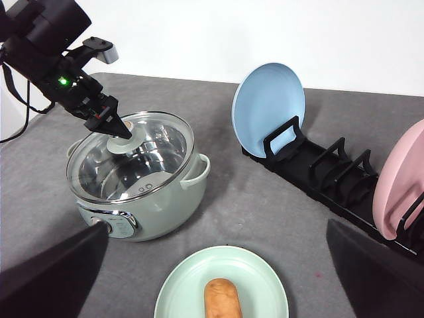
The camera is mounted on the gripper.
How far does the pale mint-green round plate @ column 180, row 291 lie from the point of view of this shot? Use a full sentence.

The depth at the pale mint-green round plate @ column 180, row 291 is 49 cm.

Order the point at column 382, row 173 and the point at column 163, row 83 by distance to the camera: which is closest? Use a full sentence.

For the point at column 382, row 173 versus the point at column 163, row 83, closer to the camera is the point at column 382, row 173.

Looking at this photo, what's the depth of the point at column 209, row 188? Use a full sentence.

The depth of the point at column 209, row 188 is 65 cm.

